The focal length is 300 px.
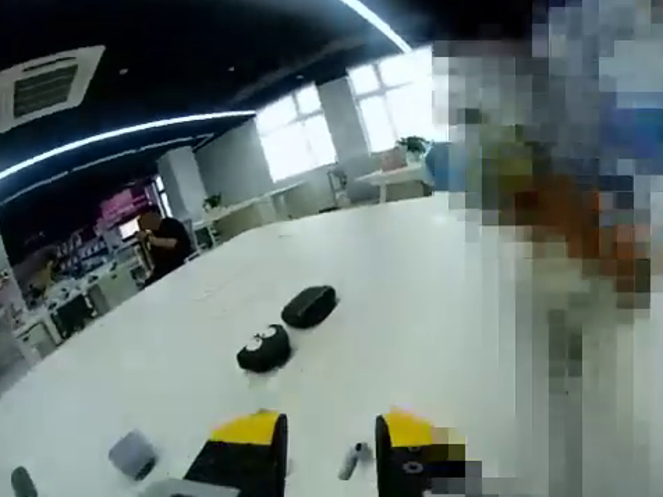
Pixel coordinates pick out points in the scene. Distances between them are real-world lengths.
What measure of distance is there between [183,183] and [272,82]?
3.194m

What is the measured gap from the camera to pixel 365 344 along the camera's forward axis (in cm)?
31.8

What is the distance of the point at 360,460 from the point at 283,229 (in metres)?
1.030

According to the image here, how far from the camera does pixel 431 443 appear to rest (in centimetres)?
7.4

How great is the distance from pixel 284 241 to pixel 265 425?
870 millimetres

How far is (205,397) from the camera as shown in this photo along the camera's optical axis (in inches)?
11.43

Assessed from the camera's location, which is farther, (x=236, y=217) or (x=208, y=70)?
(x=236, y=217)

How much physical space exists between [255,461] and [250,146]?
21.614 ft

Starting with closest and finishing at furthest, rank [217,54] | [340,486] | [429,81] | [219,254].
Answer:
[340,486] < [219,254] < [217,54] < [429,81]

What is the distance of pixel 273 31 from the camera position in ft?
8.881

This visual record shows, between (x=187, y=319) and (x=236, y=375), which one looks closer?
(x=236, y=375)

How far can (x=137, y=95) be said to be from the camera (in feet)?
8.726

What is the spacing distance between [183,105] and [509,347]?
4839 millimetres

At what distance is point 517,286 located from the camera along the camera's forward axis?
329 mm

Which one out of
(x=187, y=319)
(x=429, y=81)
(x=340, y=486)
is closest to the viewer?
(x=340, y=486)

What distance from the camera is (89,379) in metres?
0.386

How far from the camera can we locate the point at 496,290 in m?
0.336

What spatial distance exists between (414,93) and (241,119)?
356.2 cm

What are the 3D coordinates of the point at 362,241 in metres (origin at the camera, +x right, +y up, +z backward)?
(0.075, 0.017, -0.701)

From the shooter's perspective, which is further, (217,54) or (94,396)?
(217,54)

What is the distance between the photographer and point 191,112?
412.6 cm

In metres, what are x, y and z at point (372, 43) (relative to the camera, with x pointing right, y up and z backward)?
(0.641, 3.258, -3.784)

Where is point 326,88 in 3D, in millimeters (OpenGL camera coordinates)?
(-86, 3000, -4901)
